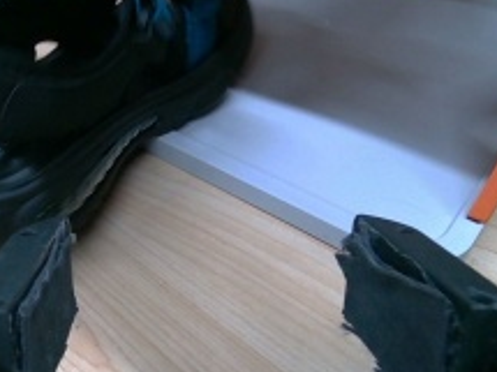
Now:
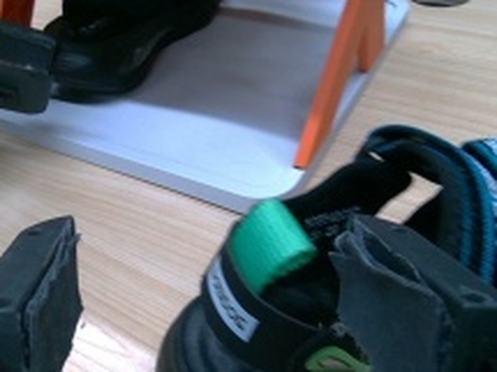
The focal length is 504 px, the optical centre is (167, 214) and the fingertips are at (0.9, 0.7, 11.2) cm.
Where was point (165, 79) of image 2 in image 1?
[286, 64]
